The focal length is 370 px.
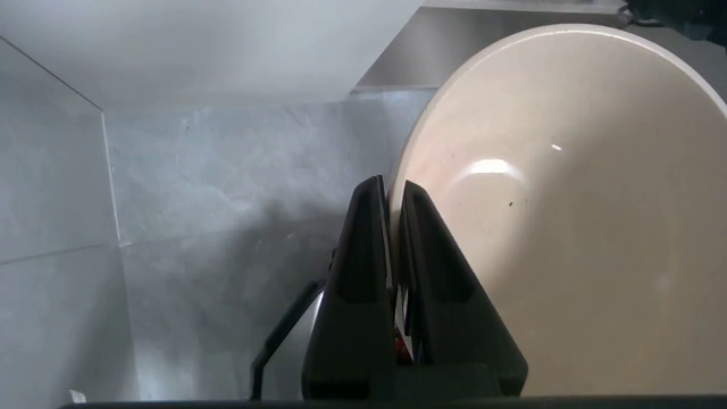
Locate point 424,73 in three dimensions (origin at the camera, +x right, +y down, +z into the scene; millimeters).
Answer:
(118, -257, 699)

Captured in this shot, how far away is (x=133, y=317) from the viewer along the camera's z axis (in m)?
0.671

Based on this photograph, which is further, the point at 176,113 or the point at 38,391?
the point at 176,113

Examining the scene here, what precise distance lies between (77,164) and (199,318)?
1.112ft

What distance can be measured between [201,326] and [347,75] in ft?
1.760

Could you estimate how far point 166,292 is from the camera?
689mm

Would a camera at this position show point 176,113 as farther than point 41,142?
Yes

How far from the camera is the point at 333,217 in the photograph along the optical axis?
0.789 metres

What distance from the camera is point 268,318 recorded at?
74.4 cm

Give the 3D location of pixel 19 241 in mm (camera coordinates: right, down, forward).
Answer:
(-373, 36, 397)

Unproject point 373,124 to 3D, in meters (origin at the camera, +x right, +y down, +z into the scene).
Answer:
(0.024, -0.186, 0.813)

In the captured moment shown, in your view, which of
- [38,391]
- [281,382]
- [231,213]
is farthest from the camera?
[231,213]

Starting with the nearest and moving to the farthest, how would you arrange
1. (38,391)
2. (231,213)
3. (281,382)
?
(38,391) < (281,382) < (231,213)

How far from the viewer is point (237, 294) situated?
728 mm

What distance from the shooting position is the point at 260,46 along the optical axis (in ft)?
1.264

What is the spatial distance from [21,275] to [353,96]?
0.623 meters

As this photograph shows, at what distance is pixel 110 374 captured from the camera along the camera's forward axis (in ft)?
1.883

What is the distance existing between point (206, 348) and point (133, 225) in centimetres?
26.8

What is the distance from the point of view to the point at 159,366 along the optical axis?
2.232 feet

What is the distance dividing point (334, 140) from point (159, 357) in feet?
1.772

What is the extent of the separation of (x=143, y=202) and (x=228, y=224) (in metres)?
0.156

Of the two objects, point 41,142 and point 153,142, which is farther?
point 153,142

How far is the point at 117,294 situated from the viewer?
2.073 ft
